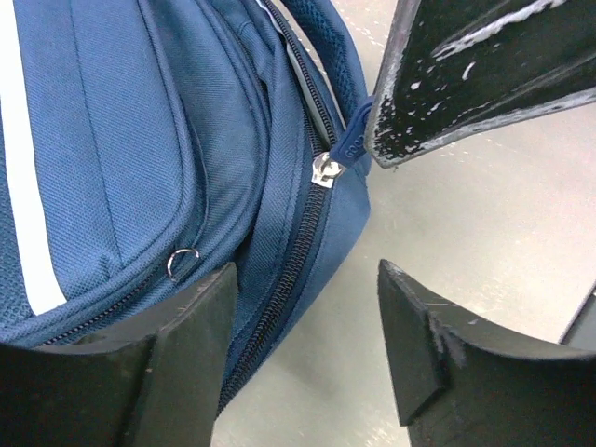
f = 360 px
Of the point at column 357, row 32 and the point at column 279, row 265, the shallower in depth is the point at column 279, row 265.
By my estimate, the point at column 202, row 77 is 18 centimeters from the camera.
The distance between the lens and the point at column 455, row 293 is 21 centimeters.
In the real scene, the point at column 164, row 328 and the point at column 202, row 77 are separated by 14 centimeters, point to point.
The z-distance from the camera to the point at column 164, row 328 is 8 centimeters.
